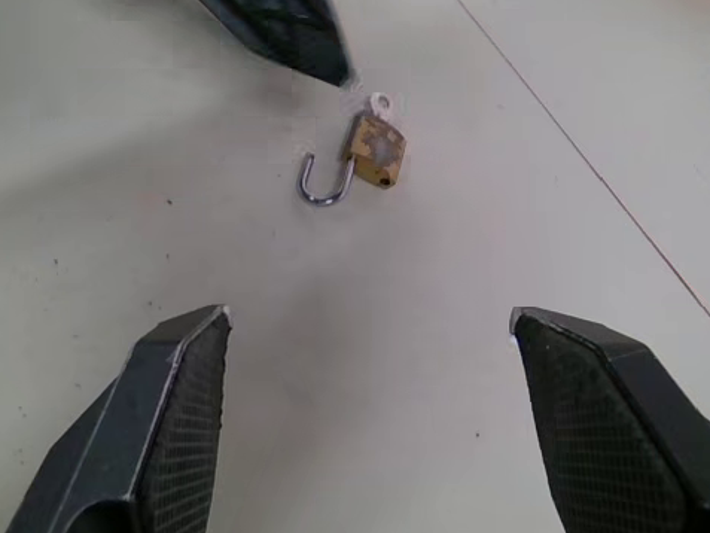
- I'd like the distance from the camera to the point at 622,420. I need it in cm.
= 7
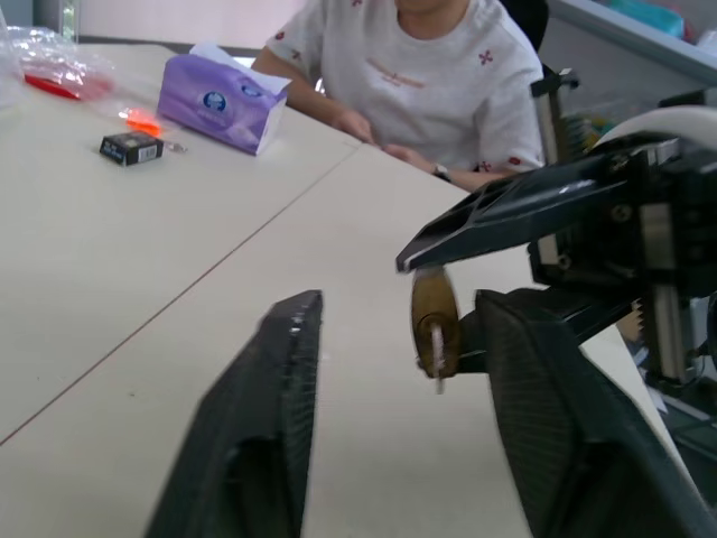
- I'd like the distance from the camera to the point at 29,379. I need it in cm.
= 20
